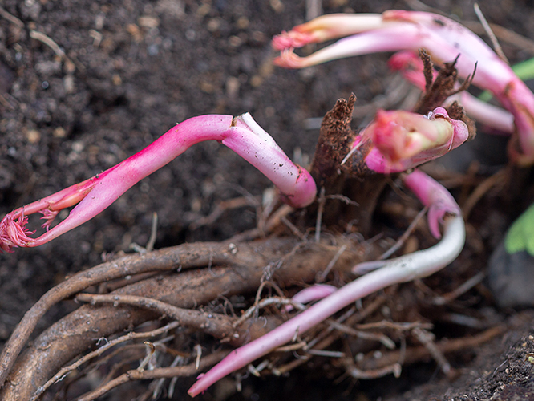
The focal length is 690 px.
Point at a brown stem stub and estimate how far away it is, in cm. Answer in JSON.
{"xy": [345, 172], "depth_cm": 28.8}
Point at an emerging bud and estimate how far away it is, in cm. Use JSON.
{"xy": [442, 51], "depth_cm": 32.6}
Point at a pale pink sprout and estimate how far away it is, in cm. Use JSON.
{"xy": [147, 165], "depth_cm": 25.9}
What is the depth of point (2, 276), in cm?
35.0
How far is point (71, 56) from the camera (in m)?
0.352
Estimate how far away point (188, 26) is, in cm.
39.7
